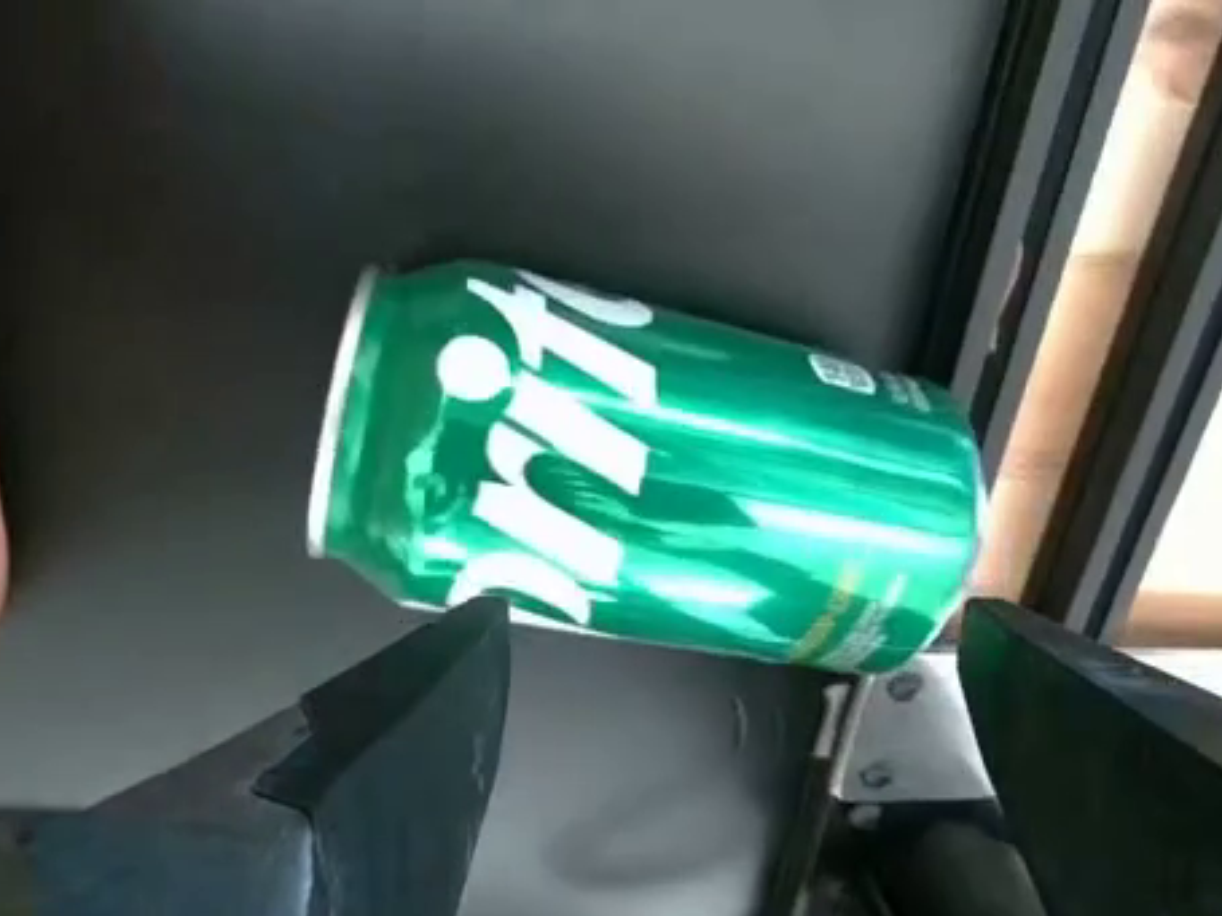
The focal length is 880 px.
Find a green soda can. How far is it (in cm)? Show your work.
Location: (600, 458)
Opposite edges: (328, 412), (975, 531)
Size in the image = √((975 − 328)² + (531 − 412)²) = 658 px
True size ≈ 12.3 cm
Distance from the camera = focal length × true size ÷ size in the image = 880 × 12.3 ÷ 658 = 16.4 cm
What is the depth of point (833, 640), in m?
0.174
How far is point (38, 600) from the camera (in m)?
0.196
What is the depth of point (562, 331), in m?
0.155
